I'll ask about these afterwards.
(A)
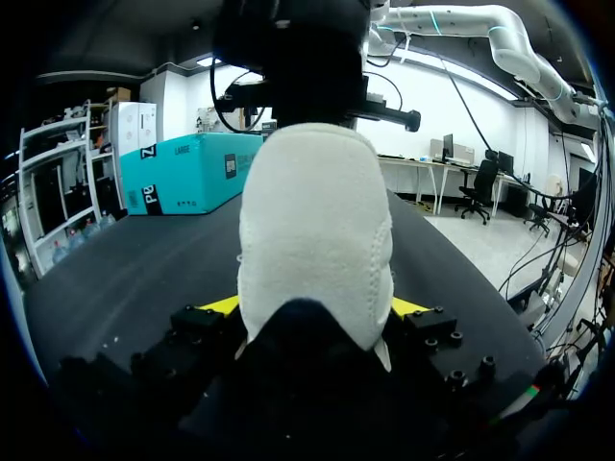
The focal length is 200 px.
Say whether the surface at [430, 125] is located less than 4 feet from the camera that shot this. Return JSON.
{"estimate": false}
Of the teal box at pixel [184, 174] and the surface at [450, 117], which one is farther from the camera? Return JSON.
{"estimate": "surface at [450, 117]"}
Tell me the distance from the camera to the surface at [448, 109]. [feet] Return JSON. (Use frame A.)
{"estimate_ft": 8.0}
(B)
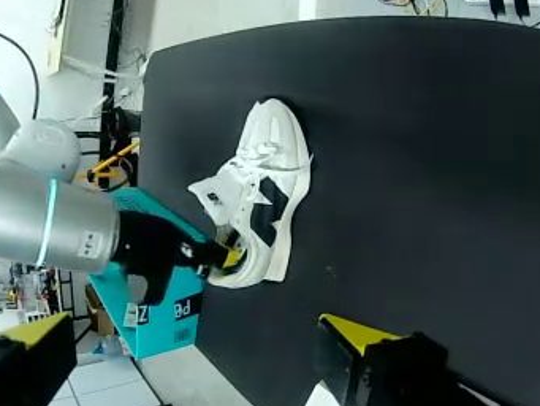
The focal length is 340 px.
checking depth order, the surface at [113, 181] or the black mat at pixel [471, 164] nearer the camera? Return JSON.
{"estimate": "black mat at pixel [471, 164]"}
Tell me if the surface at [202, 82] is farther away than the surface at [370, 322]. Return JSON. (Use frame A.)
{"estimate": true}
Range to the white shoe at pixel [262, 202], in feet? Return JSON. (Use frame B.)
{"estimate_ft": 1.5}
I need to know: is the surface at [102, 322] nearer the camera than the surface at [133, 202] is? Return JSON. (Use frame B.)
{"estimate": false}
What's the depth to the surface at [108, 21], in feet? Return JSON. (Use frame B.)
{"estimate_ft": 9.0}
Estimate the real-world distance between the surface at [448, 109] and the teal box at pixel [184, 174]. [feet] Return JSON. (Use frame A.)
{"estimate_ft": 12.6}
